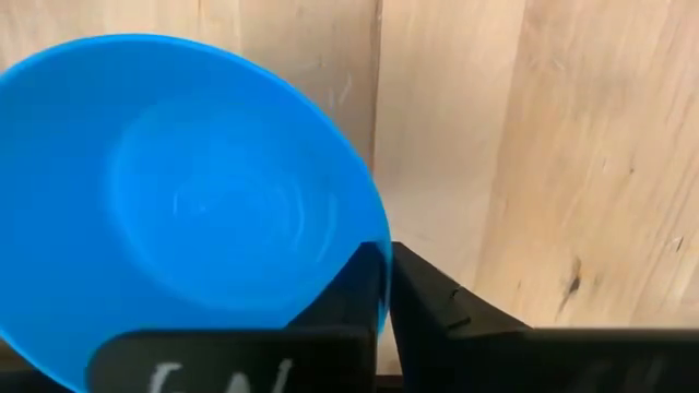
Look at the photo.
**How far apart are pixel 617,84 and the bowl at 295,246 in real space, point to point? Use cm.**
13.2 centimetres

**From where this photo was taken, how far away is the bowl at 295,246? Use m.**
0.148 metres

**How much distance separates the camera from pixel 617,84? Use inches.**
4.7 inches

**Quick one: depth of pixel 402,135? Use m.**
0.125 metres

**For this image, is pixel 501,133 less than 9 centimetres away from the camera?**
no

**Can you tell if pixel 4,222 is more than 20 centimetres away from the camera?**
no

